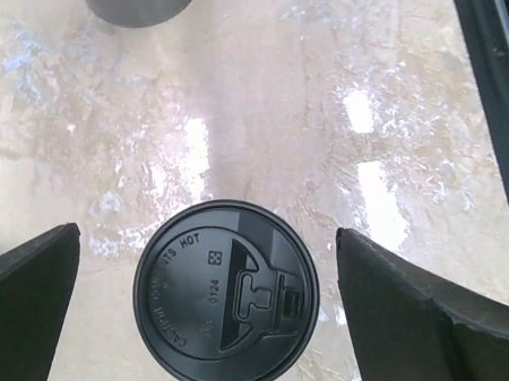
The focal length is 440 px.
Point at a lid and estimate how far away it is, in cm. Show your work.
Location: (226, 293)
Endpoints: (134, 296), (318, 296)
Apparent span = 318 − 134 = 184 px
Physical span ≈ 8.6 cm
Depth = focal length × physical span ÷ apparent span = 440 × 8.6 ÷ 184 = 20.6 cm
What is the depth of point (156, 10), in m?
0.342
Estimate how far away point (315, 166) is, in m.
0.316
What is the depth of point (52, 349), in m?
0.124
